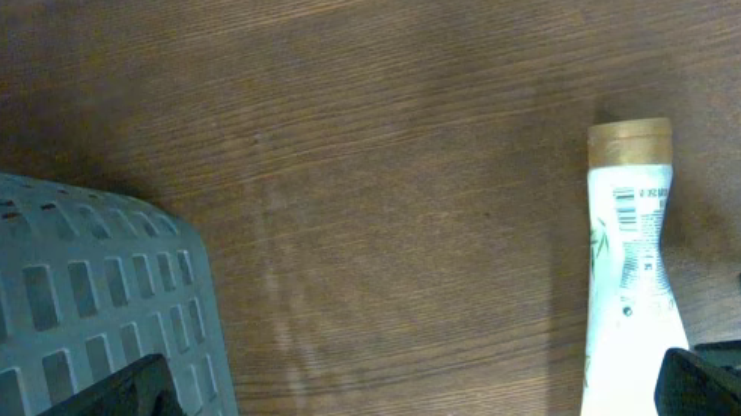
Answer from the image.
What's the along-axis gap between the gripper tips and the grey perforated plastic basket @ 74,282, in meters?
0.106 meters
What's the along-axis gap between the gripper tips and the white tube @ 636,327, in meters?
0.163 meters
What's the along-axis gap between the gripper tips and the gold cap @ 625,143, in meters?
0.209 meters
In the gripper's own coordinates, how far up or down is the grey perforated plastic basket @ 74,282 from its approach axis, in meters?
0.052 meters down
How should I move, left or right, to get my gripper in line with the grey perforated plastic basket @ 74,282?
Left
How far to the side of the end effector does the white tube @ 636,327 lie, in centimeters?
13.2 centimeters right
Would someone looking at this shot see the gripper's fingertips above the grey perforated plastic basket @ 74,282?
No
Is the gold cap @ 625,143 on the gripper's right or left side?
Right
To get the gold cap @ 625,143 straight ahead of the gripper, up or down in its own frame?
Down
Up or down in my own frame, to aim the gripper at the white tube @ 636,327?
Down
